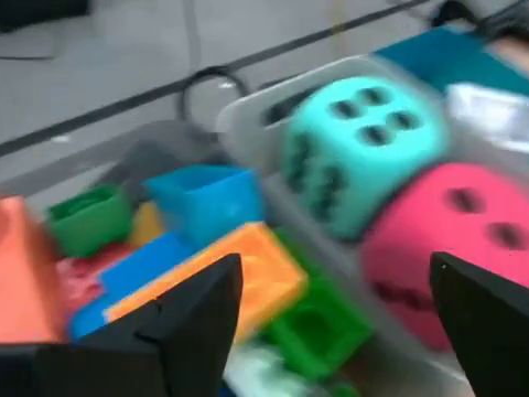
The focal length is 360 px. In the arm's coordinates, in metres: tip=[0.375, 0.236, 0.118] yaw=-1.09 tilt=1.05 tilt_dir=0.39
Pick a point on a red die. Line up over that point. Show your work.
Red die: at (465, 213)
Spot straight below the gripper: (304, 329)
Error right in the image ≈ 0.081 m
Error up in the image ≈ 0.057 m
Image right, in the arm's axes = (cos(yaw), sin(yaw)) = (cos(-1.09), sin(-1.09)) = (0.462, -0.887)
Image up, in the arm's axes = (-sin(yaw), cos(yaw)) = (0.887, 0.462)
Move = error right × image right + error up × image up = 0.081 × (0.462, -0.887) + 0.057 × (0.887, 0.462) = (0.088, -0.046) m
New position = tip + move = (0.375, 0.236) + (0.088, -0.046) = (0.463, 0.190) m
Length of the move = √(0.088² + (-0.046)²) = 0.099 m
Lined up to begin with (within 0.02 m)? 0.099 ≥ 0.02, so no
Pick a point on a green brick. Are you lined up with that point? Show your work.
Green brick: at (90, 222)
Spot straight below the gripper: (304, 329)
Error right in the image ≈ -0.100 m
Error up in the image ≈ 0.041 m
Image right, in the arm's axes = (cos(yaw), sin(yaw)) = (cos(-1.09), sin(-1.09)) = (0.462, -0.887)
Image up, in the arm's axes = (-sin(yaw), cos(yaw)) = (0.887, 0.462)
Move = error right × image right + error up × image up = -0.100 × (0.462, -0.887) + 0.041 × (0.887, 0.462) = (-0.010, 0.108) m
New position = tip + move = (0.375, 0.236) + (-0.010, 0.108) = (0.365, 0.344) m
Length of the move = √((-0.010)² + 0.108²) = 0.108 m
Lined up (within 0.02 m)? 0.108 ≥ 0.02, so no
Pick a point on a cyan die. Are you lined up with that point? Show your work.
Cyan die: at (367, 128)
Spot straight below the gripper: (304, 329)
Error right in the image ≈ 0.034 m
Error up in the image ≈ 0.111 m
Image right, in the arm's axes = (cos(yaw), sin(yaw)) = (cos(-1.09), sin(-1.09)) = (0.462, -0.887)
Image up, in the arm's axes = (-sin(yaw), cos(yaw)) = (0.887, 0.462)
Move = error right × image right + error up × image up = 0.034 × (0.462, -0.887) + 0.111 × (0.887, 0.462) = (0.114, 0.021) m
New position = tip + move = (0.375, 0.236) + (0.114, 0.021) = (0.489, 0.257) m
Length of the move = √(0.114² + 0.021²) = 0.116 m
Lined up (within 0.02 m)? 0.116 ≥ 0.02, so no
